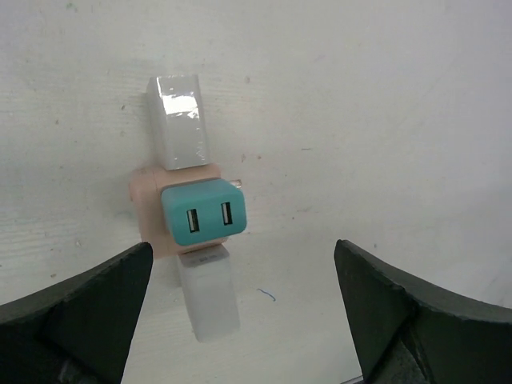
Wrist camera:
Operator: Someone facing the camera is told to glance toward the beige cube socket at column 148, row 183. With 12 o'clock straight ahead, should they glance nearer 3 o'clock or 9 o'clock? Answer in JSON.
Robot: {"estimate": "3 o'clock"}
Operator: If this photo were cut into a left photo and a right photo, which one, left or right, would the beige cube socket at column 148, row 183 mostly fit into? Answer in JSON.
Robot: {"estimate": "left"}
